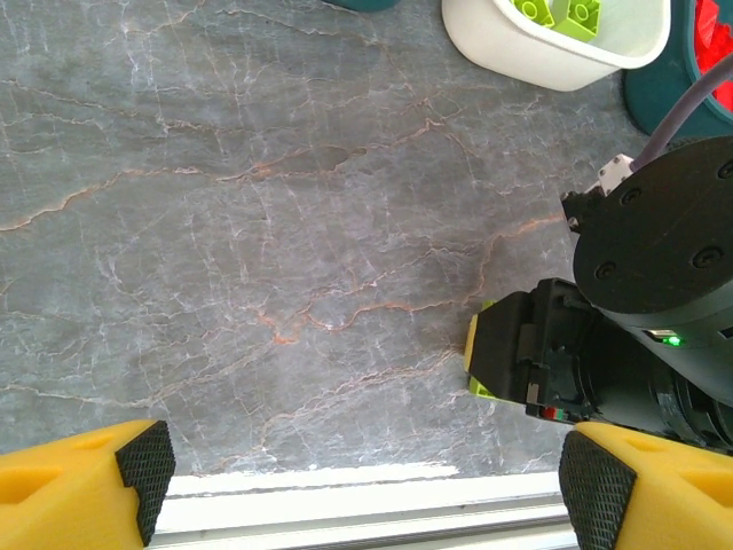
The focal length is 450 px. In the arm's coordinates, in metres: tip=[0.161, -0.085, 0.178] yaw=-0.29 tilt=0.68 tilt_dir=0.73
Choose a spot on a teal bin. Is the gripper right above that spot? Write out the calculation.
Teal bin: at (655, 86)
Going straight down, the gripper lands at: (250, 370)
Offset right in the picture ≈ 0.306 m
Offset up in the picture ≈ 0.210 m
Picture right, in the arm's axes = (cos(yaw), sin(yaw)) = (cos(-0.29), sin(-0.29)) = (0.958, -0.286)
Picture up, in the arm's axes = (-sin(yaw), cos(yaw)) = (0.286, 0.958)
Move = offset right * picture right + offset up * picture up = 0.306 * (0.958, -0.286) + 0.210 * (0.286, 0.958) = (0.353, 0.114) m
Target = tip + move = (0.161, -0.085) + (0.353, 0.114) = (0.514, 0.029) m
Distance to move = sqrt(0.353^2 + 0.114^2) = 0.371 m
Lined up (within 0.02 m)? 0.371 >= 0.02, so no
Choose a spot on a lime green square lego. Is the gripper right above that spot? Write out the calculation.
Lime green square lego: at (581, 22)
Going straight down, the gripper lands at: (250, 370)
Offset right in the picture ≈ 0.250 m
Offset up in the picture ≈ 0.261 m
Picture right, in the arm's axes = (cos(yaw), sin(yaw)) = (cos(-0.29), sin(-0.29)) = (0.958, -0.286)
Picture up, in the arm's axes = (-sin(yaw), cos(yaw)) = (0.286, 0.958)
Move = offset right * picture right + offset up * picture up = 0.250 * (0.958, -0.286) + 0.261 * (0.286, 0.958) = (0.314, 0.179) m
Target = tip + move = (0.161, -0.085) + (0.314, 0.179) = (0.475, 0.094) m
Distance to move = sqrt(0.314^2 + 0.179^2) = 0.361 m
Lined up (within 0.02 m)? 0.361 >= 0.02, so no
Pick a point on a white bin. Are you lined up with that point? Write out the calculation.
White bin: at (489, 31)
Going straight down, the gripper lands at: (250, 370)
Offset right in the picture ≈ 0.148 m
Offset up in the picture ≈ 0.218 m
Picture right, in the arm's axes = (cos(yaw), sin(yaw)) = (cos(-0.29), sin(-0.29)) = (0.958, -0.286)
Picture up, in the arm's axes = (-sin(yaw), cos(yaw)) = (0.286, 0.958)
Move = offset right * picture right + offset up * picture up = 0.148 * (0.958, -0.286) + 0.218 * (0.286, 0.958) = (0.204, 0.167) m
Target = tip + move = (0.161, -0.085) + (0.204, 0.167) = (0.365, 0.082) m
Distance to move = sqrt(0.204^2 + 0.167^2) = 0.264 m
Lined up (within 0.02 m)? 0.264 >= 0.02, so no
